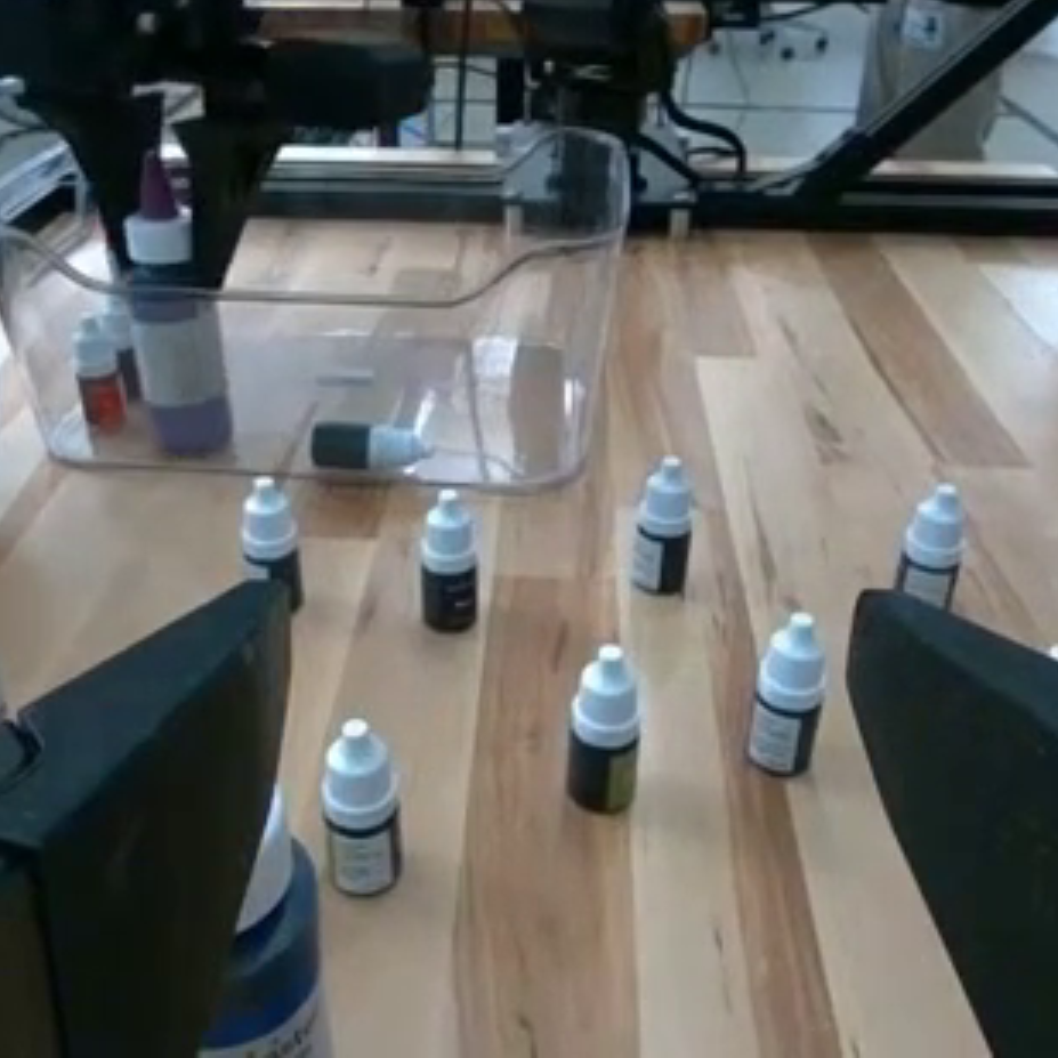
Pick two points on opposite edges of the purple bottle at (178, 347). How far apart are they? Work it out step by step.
Real size: about 12.1 cm
Opposite edges: (150, 152), (194, 454)
Size in pixels = sqrt((194 - 150)^2 + (454 - 152)^2) = 305 px
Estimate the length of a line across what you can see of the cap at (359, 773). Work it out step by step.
Real size: about 2.8 cm
Opposite edges: (359, 720), (359, 830)
Size in pixels = 830 - 720 = 110 px
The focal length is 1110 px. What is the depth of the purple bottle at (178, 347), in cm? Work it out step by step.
Distance = focal length * real size / size in pixels = 1110 * 12.1 / 305 = 44.0 cm
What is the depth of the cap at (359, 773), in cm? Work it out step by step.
Distance = focal length * real size / size in pixels = 1110 * 2.8 / 110 = 28.3 cm
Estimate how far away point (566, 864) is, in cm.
28.1
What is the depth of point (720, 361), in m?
0.56
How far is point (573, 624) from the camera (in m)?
0.37
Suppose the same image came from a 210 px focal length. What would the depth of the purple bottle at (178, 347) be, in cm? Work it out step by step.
Distance = focal length * real size / size in pixels = 210 * 12.1 / 305 = 8.3 cm
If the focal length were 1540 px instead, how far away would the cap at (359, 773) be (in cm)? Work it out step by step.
Distance = focal length * real size / size in pixels = 1540 * 2.8 / 110 = 39.2 cm
